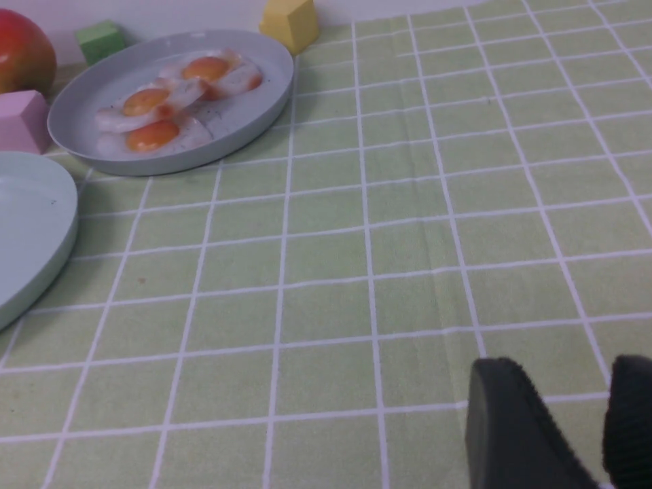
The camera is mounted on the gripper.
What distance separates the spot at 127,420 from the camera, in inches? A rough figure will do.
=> About 11 inches.
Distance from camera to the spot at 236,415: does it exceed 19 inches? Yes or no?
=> No
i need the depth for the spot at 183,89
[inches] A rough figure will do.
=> 19 inches.
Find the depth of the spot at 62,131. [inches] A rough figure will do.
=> The spot at 62,131 sits about 18 inches away.
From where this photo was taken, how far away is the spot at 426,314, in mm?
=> The camera is 299 millimetres from the spot at 426,314.
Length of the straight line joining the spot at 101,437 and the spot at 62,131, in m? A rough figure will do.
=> Approximately 0.27 metres.
